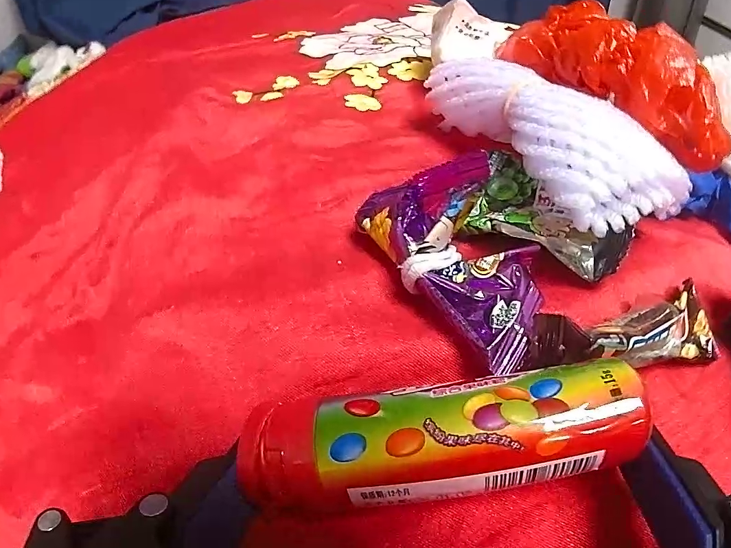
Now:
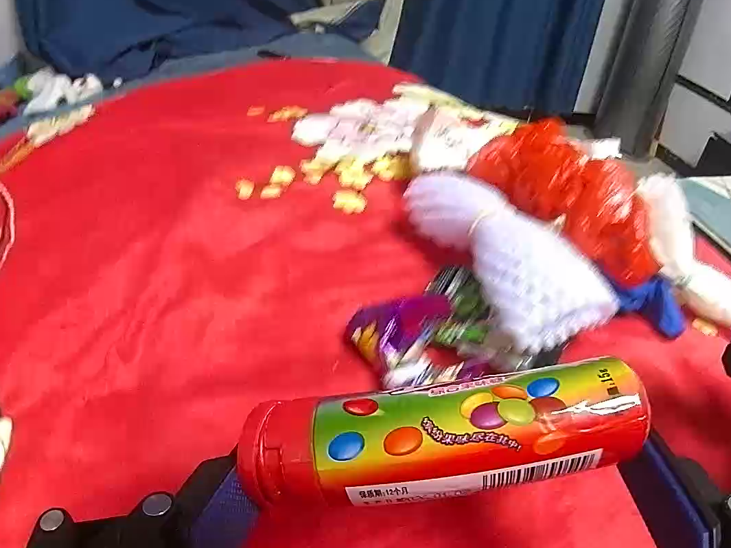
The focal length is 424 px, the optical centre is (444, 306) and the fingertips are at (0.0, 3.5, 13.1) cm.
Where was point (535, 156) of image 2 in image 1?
[574, 31]
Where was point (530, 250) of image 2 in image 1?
[581, 117]
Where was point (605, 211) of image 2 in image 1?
[667, 75]
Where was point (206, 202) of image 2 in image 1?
[197, 109]
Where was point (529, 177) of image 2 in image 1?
[570, 51]
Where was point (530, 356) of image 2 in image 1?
[596, 238]
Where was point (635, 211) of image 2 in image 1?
[700, 82]
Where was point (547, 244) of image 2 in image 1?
[601, 113]
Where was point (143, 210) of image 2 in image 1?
[129, 131]
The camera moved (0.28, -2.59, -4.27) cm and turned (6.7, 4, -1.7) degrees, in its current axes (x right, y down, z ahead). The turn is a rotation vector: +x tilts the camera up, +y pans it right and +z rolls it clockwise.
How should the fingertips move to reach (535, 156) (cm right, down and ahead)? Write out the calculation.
Match in image 1: (574, 31)
Lens distortion: too large to triangulate
Estimated depth ≈ 22.7 cm
Right of the camera ≈ 5.1 cm
Down from the camera ≈ -8.5 cm
From the fingertips = (right, down, depth) − fingertips = (5.1, -8.5, 22.7) − (0.0, 3.5, 13.1) = (5.1, -12.0, 9.6) cm
Between the fingers? no
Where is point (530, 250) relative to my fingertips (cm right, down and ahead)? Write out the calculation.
Match in image 1: (581, 117)
Lens distortion: too large to triangulate
Estimated depth ≈ 19.6 cm
Right of the camera = (x − centre x) × depth ÷ focal length = (530 − 444) × 19.6 ÷ 424 = 4.0 cm
Down from the camera = (y − centre y) × depth ÷ focal length = (250 − 306) × 19.6 ÷ 424 = -2.6 cm
From the fingertips = (right, down, depth) − fingertips = (4.0, -2.6, 19.6) − (0.0, 3.5, 13.1) = (4.0, -6.1, 6.5) cm
Between the fingers? no
